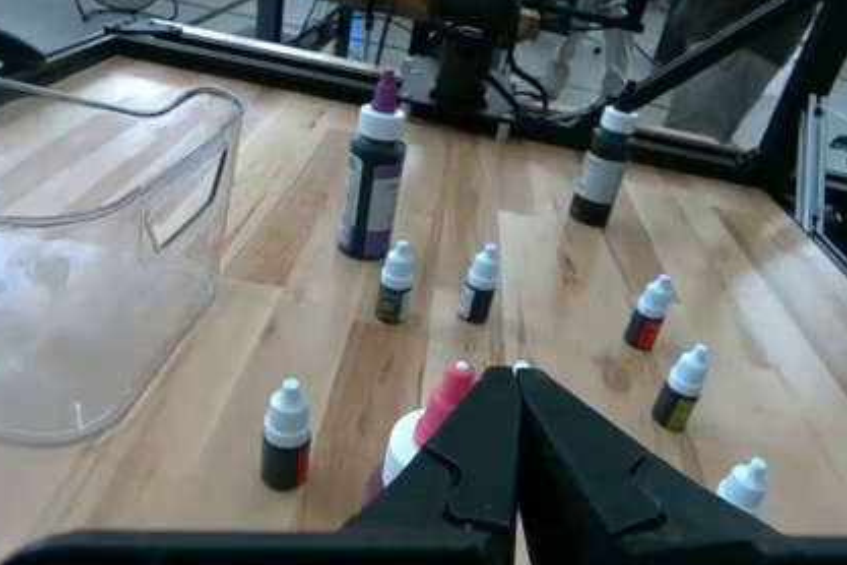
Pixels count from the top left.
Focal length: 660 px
Input: Hey, how wide's the purple bottle at pixel (374, 167)? Roughly is fine. Reply in plain English.
Output: About 32 mm, judging by the image.
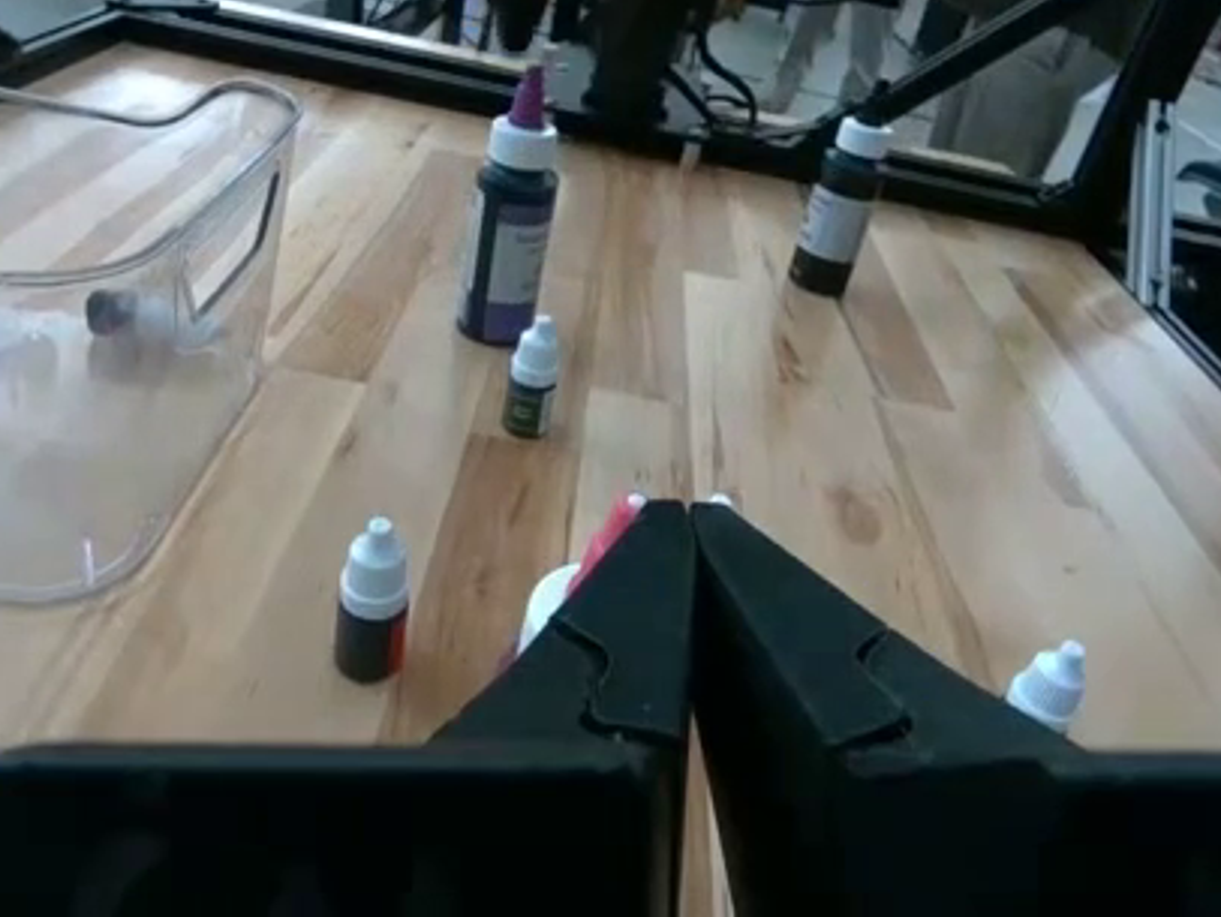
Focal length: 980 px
Input: Hey, how wide's the purple-capped bottle at pixel (515, 199)? Roughly is fine. Reply in plain English.
Output: About 32 mm, judging by the image.
